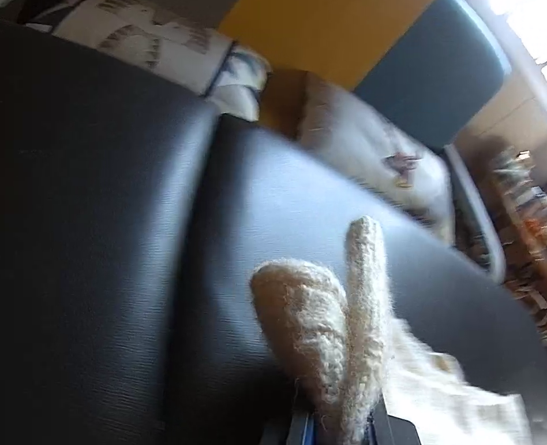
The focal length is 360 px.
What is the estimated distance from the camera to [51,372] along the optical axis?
15.0cm

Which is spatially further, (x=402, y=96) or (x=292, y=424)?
(x=402, y=96)

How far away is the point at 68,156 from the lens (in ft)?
0.788

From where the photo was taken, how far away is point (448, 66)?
2.813 feet

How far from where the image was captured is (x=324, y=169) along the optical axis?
43.5cm

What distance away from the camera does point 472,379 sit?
0.368 m

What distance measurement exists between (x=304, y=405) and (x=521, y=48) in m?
1.526

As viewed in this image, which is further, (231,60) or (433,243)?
(231,60)

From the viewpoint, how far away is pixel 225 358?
219 mm

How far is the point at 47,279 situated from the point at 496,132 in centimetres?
159.8

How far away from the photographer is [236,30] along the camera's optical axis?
0.781 m

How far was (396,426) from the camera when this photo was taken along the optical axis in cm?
8.5

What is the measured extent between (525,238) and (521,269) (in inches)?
9.84

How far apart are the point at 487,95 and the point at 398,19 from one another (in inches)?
15.19

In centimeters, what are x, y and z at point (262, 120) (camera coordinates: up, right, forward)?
(23.5, -3.0, 79.6)

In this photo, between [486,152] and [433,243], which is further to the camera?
[486,152]

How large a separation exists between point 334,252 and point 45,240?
26.5 cm

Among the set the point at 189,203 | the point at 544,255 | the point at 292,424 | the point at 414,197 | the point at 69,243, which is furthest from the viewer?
the point at 544,255

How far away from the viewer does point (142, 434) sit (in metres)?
0.158

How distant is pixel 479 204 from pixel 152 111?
898 mm

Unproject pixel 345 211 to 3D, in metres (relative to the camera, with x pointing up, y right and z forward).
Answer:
(0.013, 0.083, 0.407)

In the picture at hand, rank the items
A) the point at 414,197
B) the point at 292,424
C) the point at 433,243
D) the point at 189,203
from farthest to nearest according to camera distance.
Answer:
the point at 414,197
the point at 433,243
the point at 189,203
the point at 292,424

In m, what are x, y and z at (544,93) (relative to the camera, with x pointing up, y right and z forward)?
(0.636, 1.110, 1.135)
